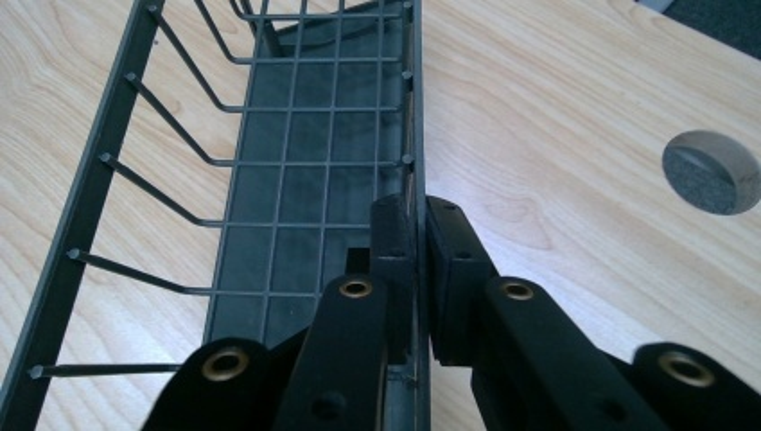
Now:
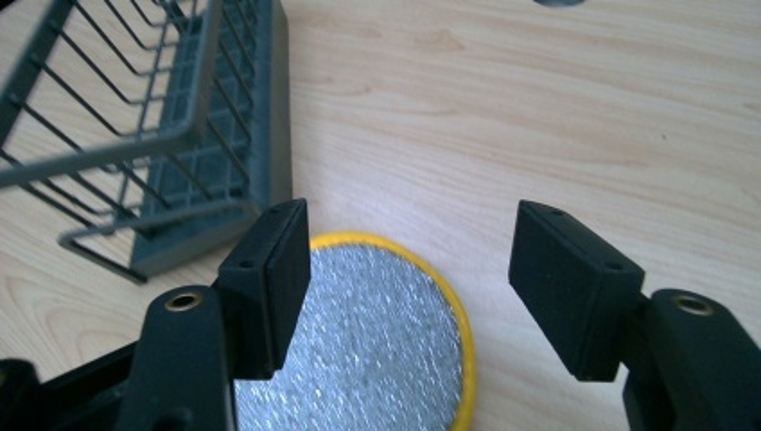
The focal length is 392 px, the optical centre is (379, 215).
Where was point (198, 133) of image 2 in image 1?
moved
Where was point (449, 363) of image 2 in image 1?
out of view
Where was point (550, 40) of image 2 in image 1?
[678, 273]
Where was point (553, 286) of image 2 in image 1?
on the gripper
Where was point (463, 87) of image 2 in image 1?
hidden
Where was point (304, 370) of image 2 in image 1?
out of view
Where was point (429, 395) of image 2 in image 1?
out of view
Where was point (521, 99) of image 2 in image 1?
hidden
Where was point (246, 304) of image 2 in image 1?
on the gripper
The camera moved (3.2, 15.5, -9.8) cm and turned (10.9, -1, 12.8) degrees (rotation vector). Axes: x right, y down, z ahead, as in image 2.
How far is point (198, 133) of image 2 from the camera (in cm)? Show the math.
Same point in image 1: it moved, so can't triangulate
Depth by eye ≈ 13.4 cm
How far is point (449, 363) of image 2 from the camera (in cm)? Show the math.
Same point in image 1: out of view, so can't triangulate
Depth by eye ≈ 15.9 cm
